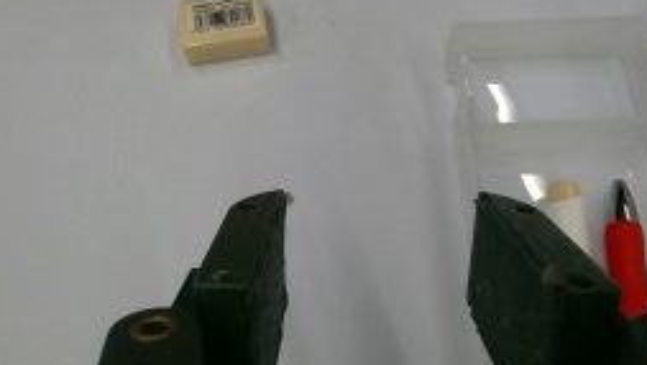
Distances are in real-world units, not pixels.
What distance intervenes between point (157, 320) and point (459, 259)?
129 millimetres

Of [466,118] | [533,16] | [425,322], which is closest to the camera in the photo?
[425,322]

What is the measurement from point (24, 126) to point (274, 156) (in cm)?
9.6

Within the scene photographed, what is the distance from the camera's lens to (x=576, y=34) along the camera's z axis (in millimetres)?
204

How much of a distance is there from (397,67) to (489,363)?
4.39 inches

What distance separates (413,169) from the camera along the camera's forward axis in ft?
0.64

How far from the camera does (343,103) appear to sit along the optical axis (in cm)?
20.7

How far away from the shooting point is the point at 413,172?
0.20 m

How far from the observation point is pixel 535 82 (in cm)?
21.0

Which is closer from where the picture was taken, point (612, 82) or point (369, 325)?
point (369, 325)

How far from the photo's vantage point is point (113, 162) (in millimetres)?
200

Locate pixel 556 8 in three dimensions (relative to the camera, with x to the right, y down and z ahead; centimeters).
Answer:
(9.4, -7.0, 22.4)

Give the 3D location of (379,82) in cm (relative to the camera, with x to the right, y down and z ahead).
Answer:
(2.1, -3.8, 21.1)

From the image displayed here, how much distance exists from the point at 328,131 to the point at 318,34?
0.04 metres

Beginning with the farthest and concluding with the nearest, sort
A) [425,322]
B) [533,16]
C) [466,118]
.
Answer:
[533,16] → [466,118] → [425,322]

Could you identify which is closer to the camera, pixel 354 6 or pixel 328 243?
pixel 328 243

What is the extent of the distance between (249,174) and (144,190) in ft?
0.12

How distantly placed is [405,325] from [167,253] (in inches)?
3.20

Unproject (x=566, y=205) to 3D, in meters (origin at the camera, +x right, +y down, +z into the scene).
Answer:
(0.077, 0.007, 0.174)

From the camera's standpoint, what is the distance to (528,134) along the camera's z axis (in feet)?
0.65

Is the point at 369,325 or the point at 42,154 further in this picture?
the point at 42,154

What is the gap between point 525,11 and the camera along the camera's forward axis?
8.80 inches

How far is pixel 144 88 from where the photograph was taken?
0.698ft
